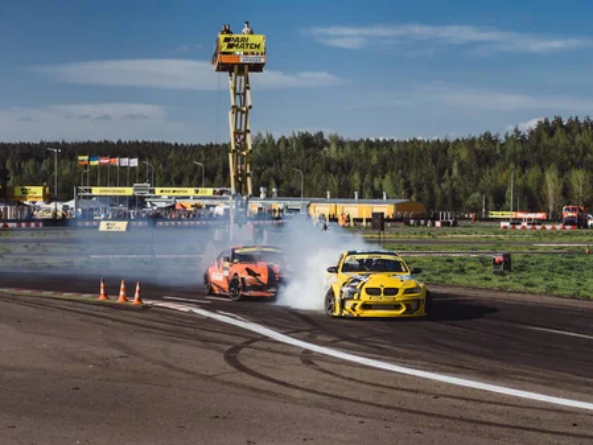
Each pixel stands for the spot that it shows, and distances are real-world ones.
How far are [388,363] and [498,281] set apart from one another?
1851 centimetres

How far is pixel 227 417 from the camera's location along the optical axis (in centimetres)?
1008

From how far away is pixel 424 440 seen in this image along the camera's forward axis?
905cm

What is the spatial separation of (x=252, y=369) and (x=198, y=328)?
501 cm

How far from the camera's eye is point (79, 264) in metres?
41.2

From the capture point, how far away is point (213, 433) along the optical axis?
9.35m

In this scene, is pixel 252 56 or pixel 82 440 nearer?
pixel 82 440

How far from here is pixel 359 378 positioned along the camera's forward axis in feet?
41.2

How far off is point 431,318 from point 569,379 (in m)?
7.48

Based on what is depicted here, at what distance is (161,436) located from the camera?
363 inches

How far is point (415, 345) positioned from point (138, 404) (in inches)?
249

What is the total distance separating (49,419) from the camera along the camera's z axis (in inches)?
393

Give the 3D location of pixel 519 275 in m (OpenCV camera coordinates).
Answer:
(8.24, 1.95, 34.87)

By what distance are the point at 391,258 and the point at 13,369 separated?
1040 centimetres

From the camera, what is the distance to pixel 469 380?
40.6 ft

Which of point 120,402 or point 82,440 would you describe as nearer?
point 82,440

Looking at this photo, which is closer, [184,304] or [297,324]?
[297,324]

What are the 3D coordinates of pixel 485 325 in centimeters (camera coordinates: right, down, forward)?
(379, 207, 1897)

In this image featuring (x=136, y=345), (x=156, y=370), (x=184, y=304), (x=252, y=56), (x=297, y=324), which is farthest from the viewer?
(x=252, y=56)

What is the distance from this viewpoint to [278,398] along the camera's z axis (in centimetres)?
1114

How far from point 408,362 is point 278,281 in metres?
10.4

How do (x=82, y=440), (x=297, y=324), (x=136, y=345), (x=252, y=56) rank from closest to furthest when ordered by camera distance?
(x=82, y=440) < (x=136, y=345) < (x=297, y=324) < (x=252, y=56)

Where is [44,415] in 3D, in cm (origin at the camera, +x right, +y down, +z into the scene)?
(-269, 205, 1017)
